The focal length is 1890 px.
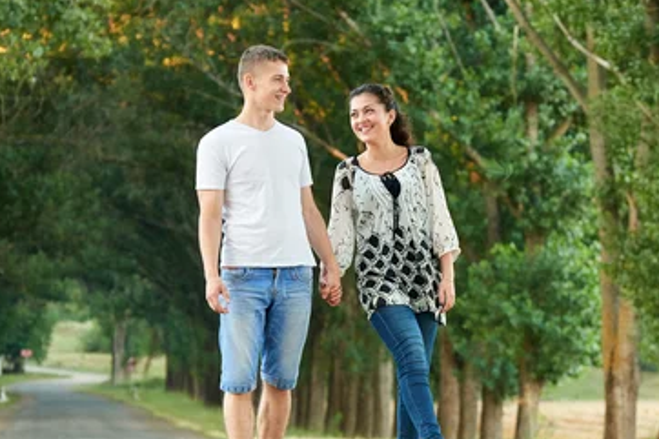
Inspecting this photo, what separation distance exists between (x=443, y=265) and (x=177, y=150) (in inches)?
1236

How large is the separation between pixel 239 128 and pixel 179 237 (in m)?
41.0

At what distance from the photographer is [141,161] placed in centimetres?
4144

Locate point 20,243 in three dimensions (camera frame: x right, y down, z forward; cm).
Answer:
(-796, 61, 4884)

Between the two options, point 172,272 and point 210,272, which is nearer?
point 210,272

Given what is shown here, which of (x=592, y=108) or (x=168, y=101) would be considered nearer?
(x=592, y=108)

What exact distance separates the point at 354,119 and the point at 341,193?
41 cm

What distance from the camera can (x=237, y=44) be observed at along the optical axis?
115 ft

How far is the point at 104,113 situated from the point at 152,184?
21.7ft

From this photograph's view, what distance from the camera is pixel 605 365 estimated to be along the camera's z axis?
3029 cm

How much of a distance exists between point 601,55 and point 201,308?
32.7 m

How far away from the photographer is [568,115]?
33.9m

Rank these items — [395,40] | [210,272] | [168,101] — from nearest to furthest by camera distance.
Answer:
[210,272], [395,40], [168,101]

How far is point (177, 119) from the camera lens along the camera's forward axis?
3881 cm

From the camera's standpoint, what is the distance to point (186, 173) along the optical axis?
140ft

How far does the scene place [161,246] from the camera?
179ft

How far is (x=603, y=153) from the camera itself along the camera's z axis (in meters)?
30.0

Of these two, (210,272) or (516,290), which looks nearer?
(210,272)

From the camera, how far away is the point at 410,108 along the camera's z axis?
32.3 m

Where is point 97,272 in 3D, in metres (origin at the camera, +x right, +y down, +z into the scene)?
(-8.26, 1.88, 67.31)

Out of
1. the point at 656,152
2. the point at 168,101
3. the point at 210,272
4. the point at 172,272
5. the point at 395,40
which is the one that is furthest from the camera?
the point at 172,272

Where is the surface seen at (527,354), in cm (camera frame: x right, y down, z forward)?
(359, 245, 3426)

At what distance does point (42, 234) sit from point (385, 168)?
36.9 metres
